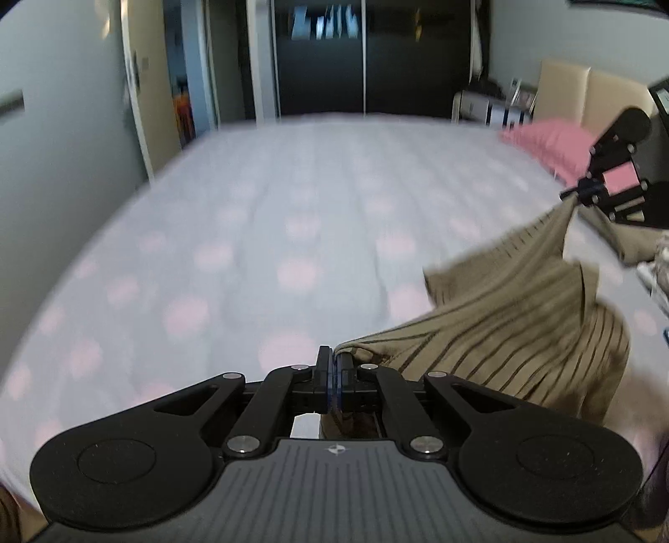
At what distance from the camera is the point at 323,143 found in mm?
1016

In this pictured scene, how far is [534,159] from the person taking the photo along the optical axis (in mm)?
981

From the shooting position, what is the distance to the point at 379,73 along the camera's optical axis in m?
1.953

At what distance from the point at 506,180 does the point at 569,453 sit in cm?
90.4

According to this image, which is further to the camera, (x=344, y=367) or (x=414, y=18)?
(x=414, y=18)

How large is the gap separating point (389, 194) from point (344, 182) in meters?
0.122

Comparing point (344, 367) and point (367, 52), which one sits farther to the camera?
point (367, 52)

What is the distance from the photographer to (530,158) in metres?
0.974

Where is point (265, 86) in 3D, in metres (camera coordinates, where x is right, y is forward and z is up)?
(-0.580, 2.089, 1.505)

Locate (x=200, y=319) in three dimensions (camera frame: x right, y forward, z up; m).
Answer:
(-0.188, 0.392, -0.058)

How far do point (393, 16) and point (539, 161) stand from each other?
184.2 cm

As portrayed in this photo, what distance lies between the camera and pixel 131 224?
629 millimetres

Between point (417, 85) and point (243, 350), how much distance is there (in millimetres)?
2318

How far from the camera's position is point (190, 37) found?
7.355ft

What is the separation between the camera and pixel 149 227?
60.9 cm

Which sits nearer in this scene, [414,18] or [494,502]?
[494,502]

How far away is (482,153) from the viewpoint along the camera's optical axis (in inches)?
37.88

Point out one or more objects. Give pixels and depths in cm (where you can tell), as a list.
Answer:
- pink pillow (552, 146): 89.7 cm
- beige headboard (586, 92)
